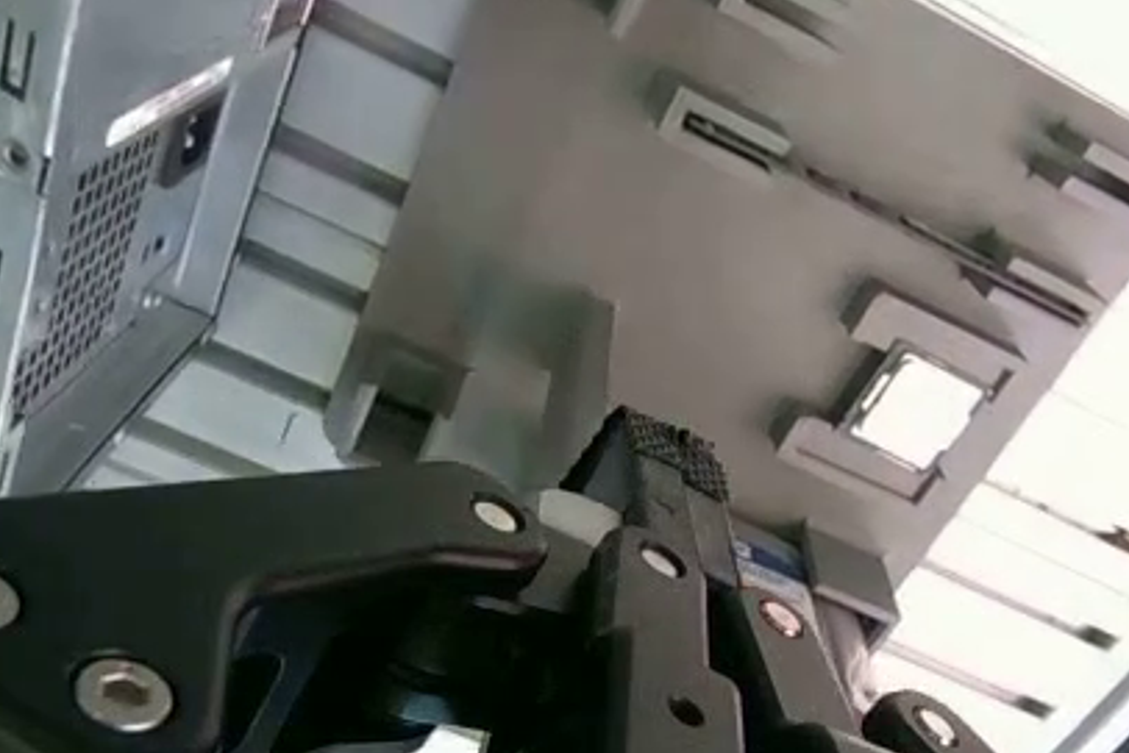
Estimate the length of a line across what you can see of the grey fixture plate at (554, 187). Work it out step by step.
Physical size ≈ 21.4 cm
Edge pixels: (453, 80), (1068, 353)
Size in the image = √((1068 - 453)² + (353 - 80)²) = 673 px
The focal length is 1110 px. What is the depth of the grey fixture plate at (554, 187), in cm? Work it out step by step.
Depth = focal length · physical size / size in the image = 1110 · 21.4 / 673 = 35.3 cm
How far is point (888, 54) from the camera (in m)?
0.315
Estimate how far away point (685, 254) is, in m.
0.349
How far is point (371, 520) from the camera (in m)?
0.105
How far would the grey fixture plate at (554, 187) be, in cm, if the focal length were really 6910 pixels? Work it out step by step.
Depth = focal length · physical size / size in the image = 6910 · 21.4 / 673 = 219.7 cm
